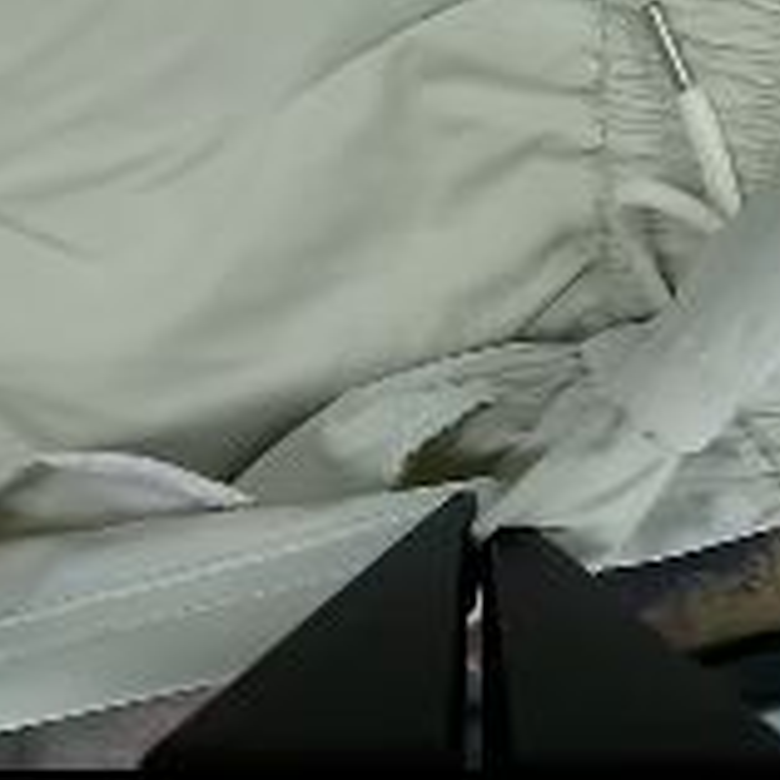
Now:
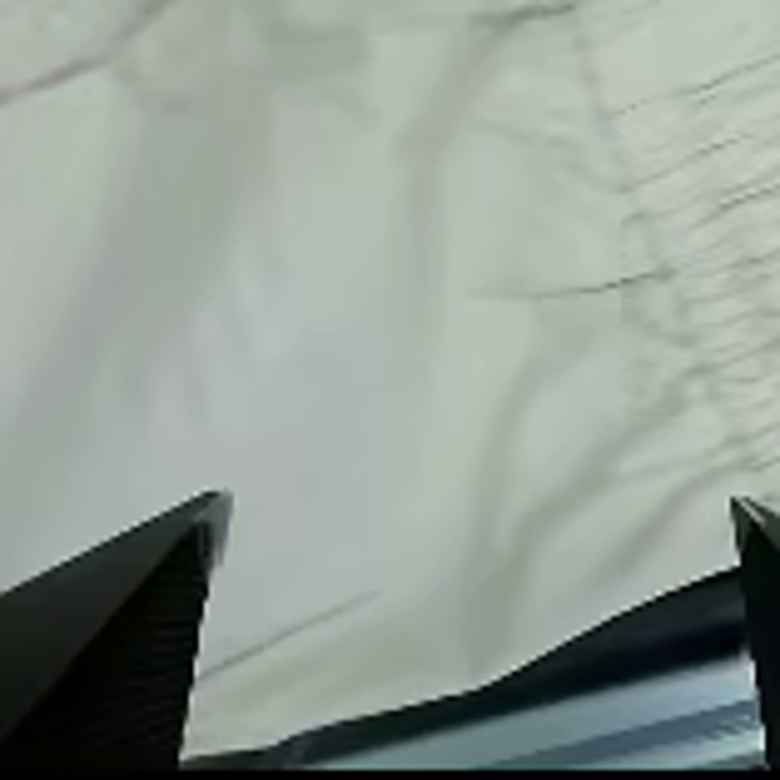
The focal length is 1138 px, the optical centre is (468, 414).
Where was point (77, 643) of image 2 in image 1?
on the gripper
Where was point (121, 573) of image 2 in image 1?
on the gripper
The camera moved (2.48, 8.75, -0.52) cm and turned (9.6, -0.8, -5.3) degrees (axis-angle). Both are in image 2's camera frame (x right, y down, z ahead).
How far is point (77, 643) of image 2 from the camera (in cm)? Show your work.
In image 1: it moves with the camera, so can't triangulate
Depth ≈ 8.1 cm
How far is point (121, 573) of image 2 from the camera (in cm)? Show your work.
In image 1: it moves with the camera, so can't triangulate
Depth ≈ 9.3 cm
